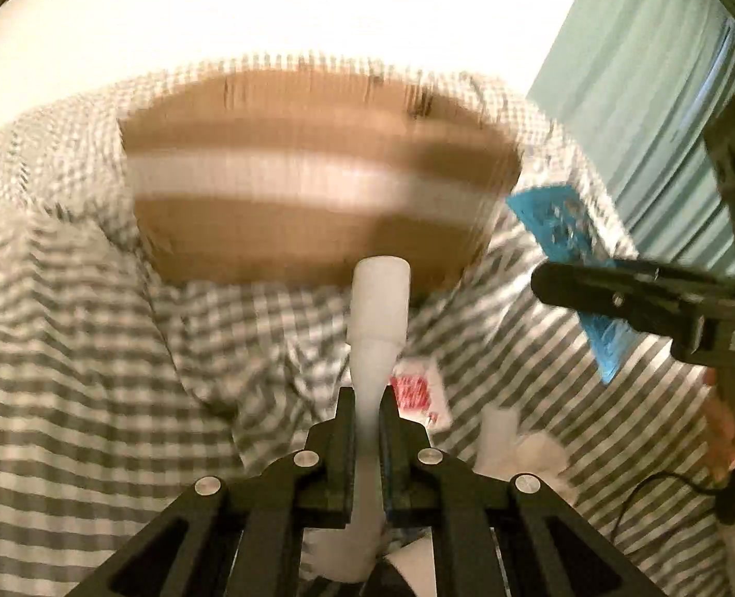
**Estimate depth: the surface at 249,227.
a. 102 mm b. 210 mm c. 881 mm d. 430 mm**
b

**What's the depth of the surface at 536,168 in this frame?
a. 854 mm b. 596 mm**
b

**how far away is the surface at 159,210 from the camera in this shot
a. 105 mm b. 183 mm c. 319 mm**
b

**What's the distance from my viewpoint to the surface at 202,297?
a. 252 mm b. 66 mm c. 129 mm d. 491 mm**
a

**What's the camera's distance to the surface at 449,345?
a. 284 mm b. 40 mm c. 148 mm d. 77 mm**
a

